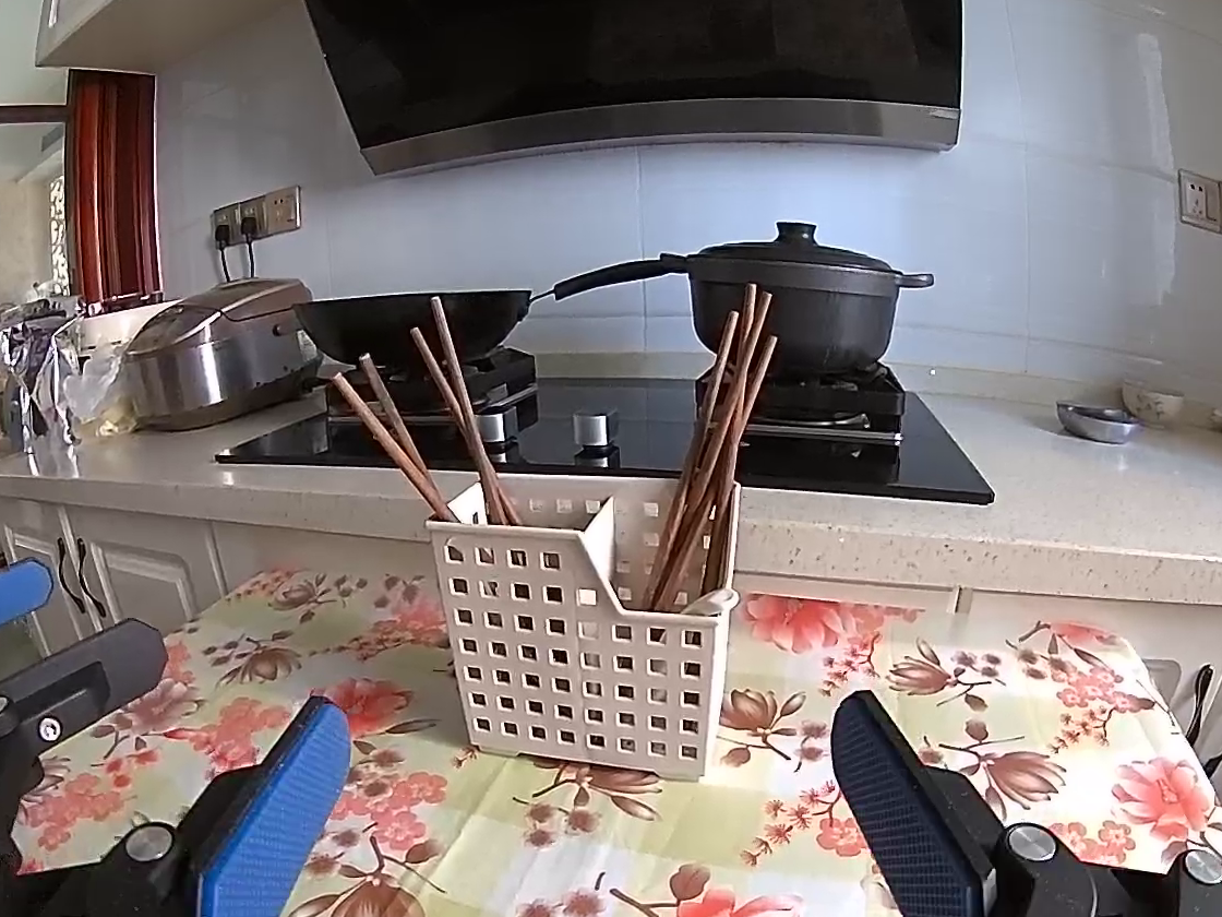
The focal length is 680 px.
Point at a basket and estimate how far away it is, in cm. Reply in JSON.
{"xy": [576, 675], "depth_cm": 34.1}
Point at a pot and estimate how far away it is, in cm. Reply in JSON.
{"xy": [831, 320], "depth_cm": 59.3}
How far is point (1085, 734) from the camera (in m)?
0.336
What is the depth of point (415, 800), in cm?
34.5
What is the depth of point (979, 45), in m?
0.687
